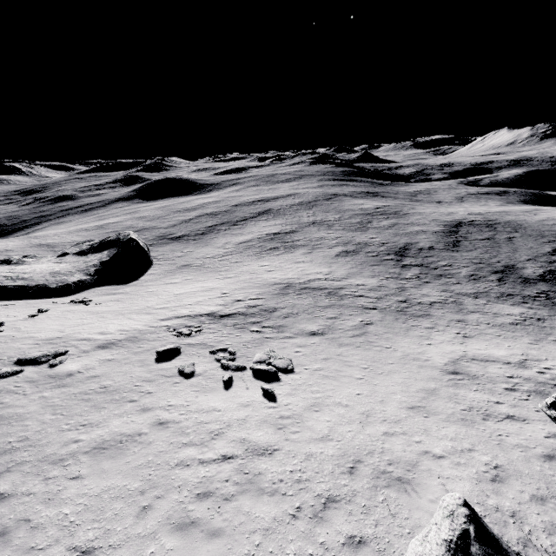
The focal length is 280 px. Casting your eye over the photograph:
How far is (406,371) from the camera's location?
1478 centimetres

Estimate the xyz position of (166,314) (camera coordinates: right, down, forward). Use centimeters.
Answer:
(-877, 290, 2184)

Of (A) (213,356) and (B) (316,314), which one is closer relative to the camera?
(A) (213,356)

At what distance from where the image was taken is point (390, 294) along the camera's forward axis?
86.1 ft

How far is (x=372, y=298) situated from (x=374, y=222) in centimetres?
3220

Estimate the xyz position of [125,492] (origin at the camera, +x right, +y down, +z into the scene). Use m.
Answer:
(-4.16, 5.84, 7.59)

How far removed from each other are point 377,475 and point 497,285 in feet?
95.9

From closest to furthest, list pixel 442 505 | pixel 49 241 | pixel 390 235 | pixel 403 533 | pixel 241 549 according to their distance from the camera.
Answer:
pixel 442 505, pixel 241 549, pixel 403 533, pixel 390 235, pixel 49 241

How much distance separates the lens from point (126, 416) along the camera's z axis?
10445mm

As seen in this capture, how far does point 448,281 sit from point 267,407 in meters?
27.3

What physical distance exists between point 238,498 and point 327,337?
467 inches

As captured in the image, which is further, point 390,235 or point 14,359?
point 390,235

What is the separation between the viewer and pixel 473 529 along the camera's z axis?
4684 mm

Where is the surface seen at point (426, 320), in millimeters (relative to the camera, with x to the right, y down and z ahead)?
(11498, 3251, 21453)

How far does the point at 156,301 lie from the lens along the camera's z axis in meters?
25.4

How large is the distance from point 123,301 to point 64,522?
2159cm

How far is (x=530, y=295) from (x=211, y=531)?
1314 inches

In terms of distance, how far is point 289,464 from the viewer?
859 centimetres

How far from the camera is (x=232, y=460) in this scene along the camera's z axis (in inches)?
341

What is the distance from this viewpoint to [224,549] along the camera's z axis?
250 inches

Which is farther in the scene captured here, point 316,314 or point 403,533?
point 316,314

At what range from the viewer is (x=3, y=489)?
7.58 meters

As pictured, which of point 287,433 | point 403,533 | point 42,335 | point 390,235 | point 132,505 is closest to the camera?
point 403,533
